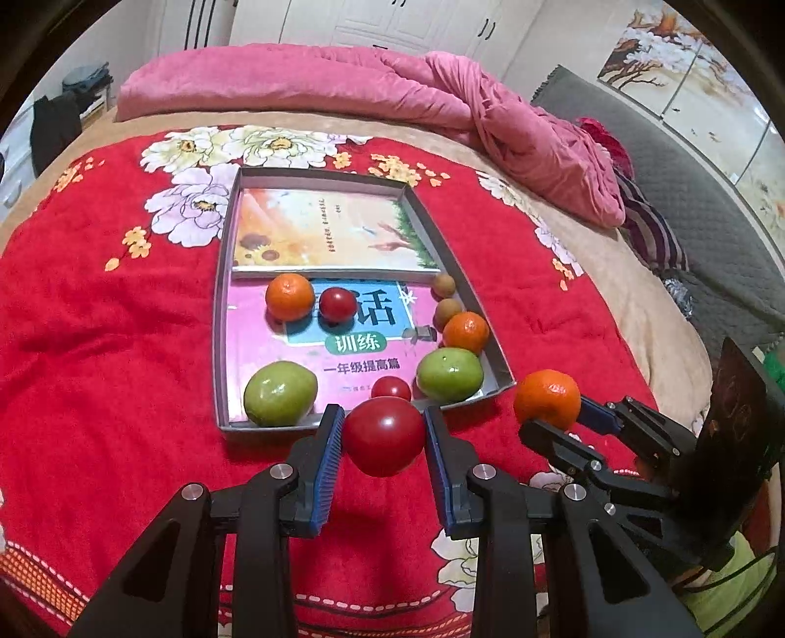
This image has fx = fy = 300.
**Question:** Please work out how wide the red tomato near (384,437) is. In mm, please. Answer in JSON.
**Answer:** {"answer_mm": 32}

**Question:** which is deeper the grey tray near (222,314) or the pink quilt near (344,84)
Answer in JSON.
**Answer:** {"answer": "pink quilt"}

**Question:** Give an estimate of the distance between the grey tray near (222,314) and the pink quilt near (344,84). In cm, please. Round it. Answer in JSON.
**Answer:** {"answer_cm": 64}

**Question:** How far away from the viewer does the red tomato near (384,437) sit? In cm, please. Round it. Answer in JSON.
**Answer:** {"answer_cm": 10}

